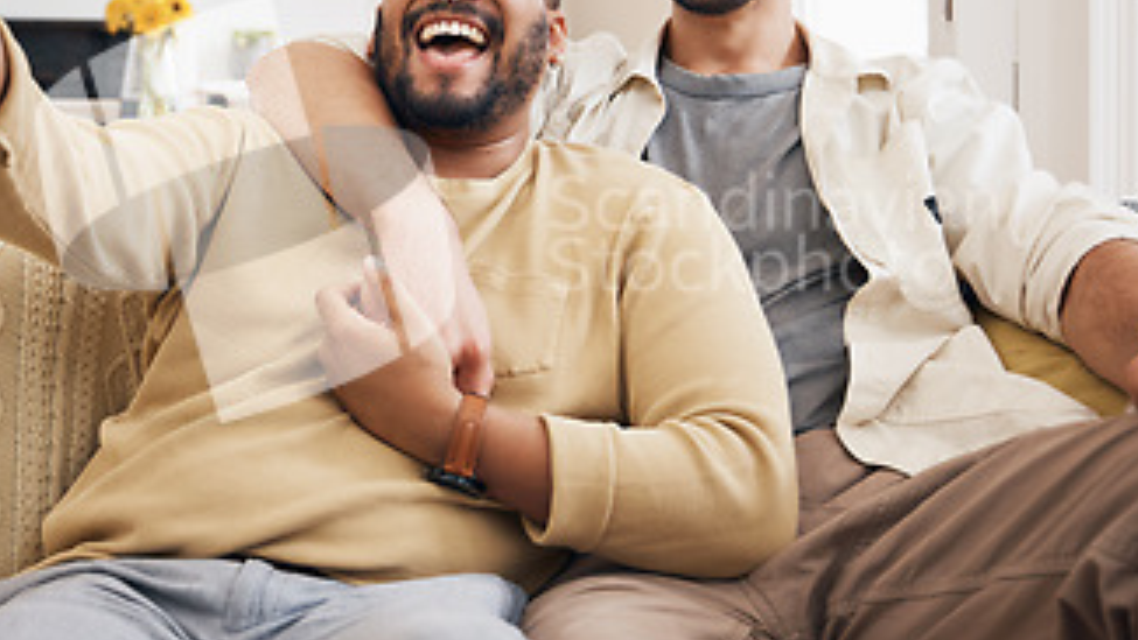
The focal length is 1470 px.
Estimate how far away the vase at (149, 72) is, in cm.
332.8
